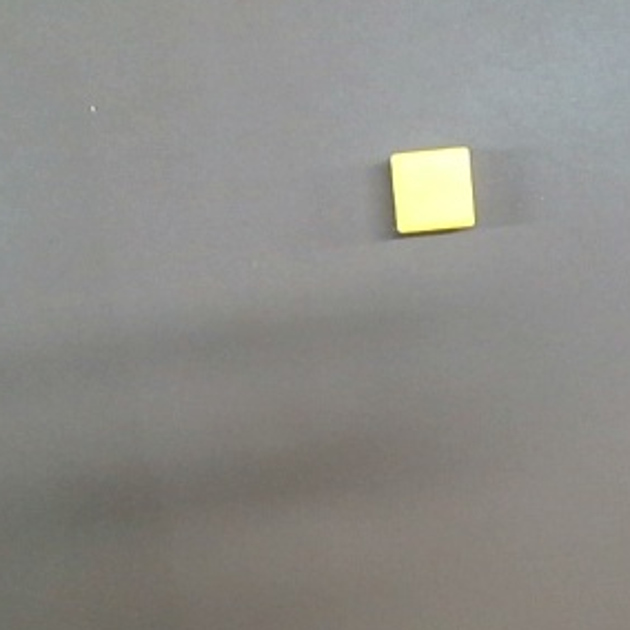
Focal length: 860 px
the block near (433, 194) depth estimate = 56 centimeters
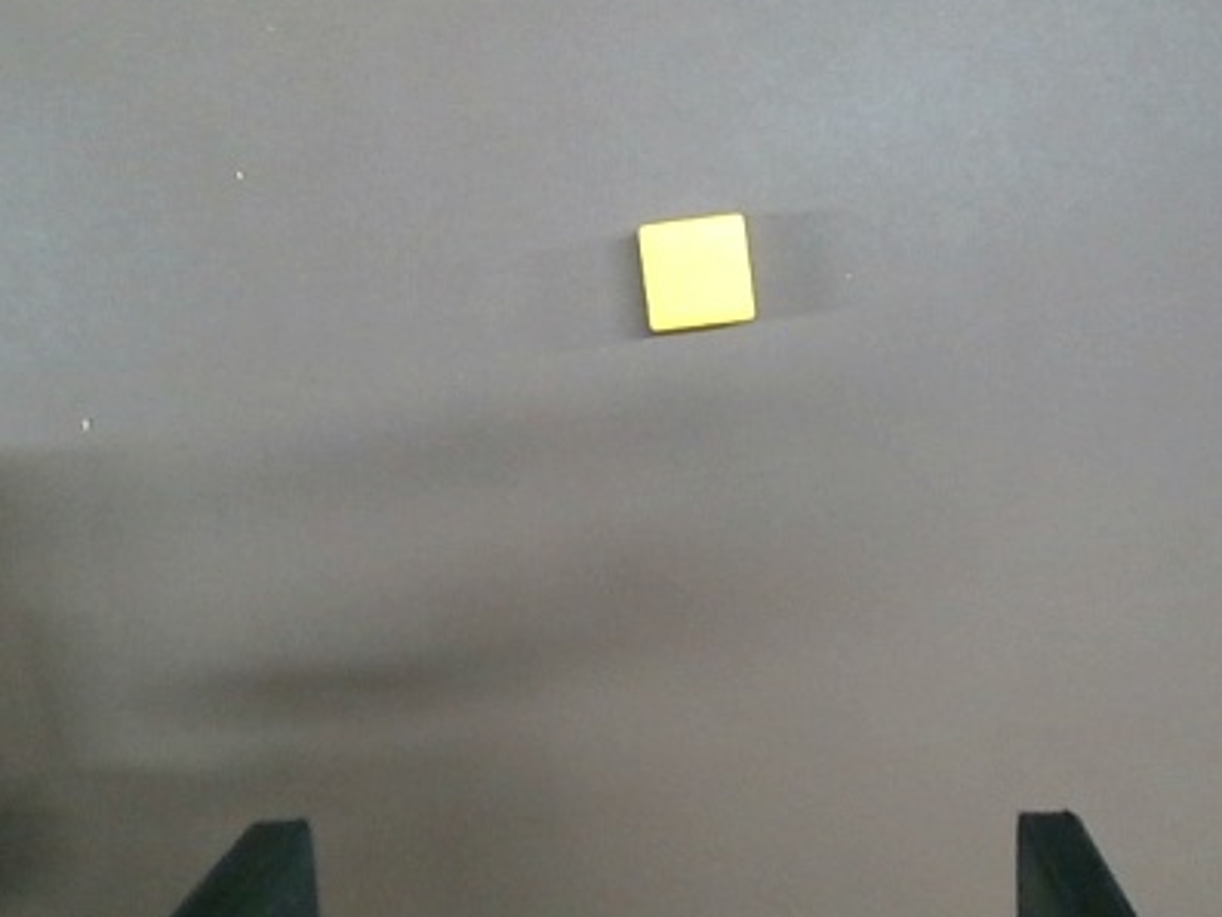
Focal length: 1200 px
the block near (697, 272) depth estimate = 57 centimeters
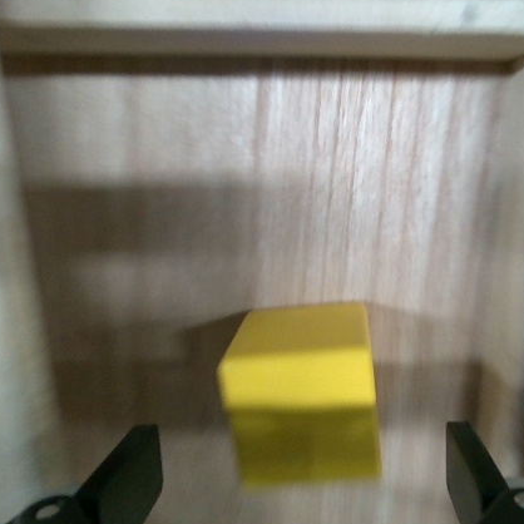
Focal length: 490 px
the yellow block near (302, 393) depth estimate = 15 centimeters
